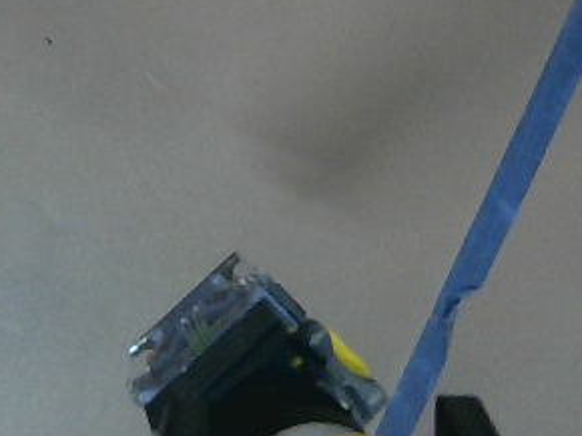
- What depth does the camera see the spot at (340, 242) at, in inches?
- That's 10 inches.
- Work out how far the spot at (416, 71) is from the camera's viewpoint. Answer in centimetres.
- Looks like 24 centimetres.
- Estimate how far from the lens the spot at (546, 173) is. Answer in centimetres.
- The depth is 25 centimetres.
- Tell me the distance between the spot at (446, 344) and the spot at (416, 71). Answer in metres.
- Around 0.08 metres.
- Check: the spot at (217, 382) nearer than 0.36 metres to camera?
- yes
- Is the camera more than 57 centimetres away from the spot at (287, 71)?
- no
